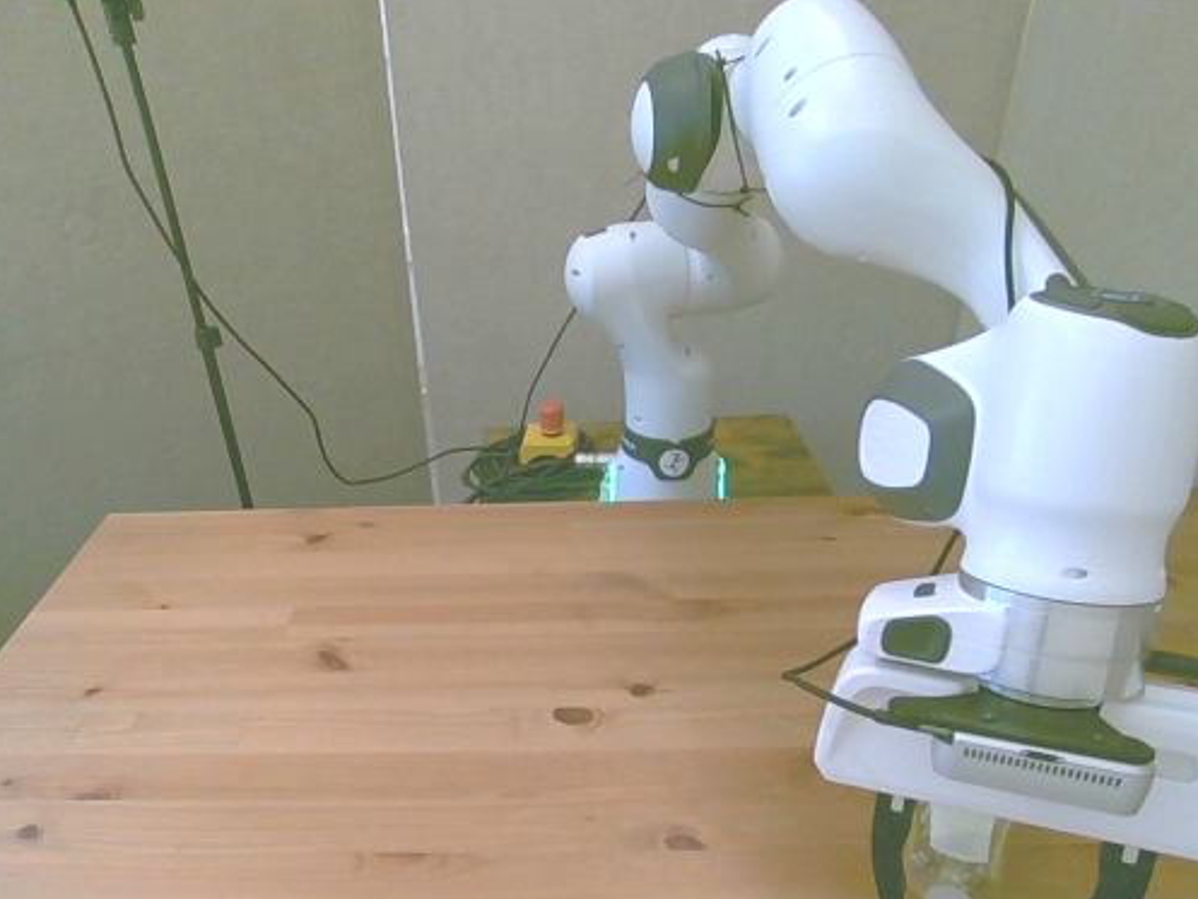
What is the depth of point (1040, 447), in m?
0.41
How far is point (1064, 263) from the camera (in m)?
0.56
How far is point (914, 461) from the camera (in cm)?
47.2
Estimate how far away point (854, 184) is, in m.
0.58
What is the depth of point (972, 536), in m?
0.46
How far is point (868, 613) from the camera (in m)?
0.47
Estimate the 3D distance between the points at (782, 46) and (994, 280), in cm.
20.8
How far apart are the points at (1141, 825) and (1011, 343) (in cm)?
23.5
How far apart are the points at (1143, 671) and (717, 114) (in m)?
0.50
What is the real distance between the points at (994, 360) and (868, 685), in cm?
16.8
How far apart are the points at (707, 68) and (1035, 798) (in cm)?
54.7
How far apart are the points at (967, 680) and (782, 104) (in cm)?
38.7
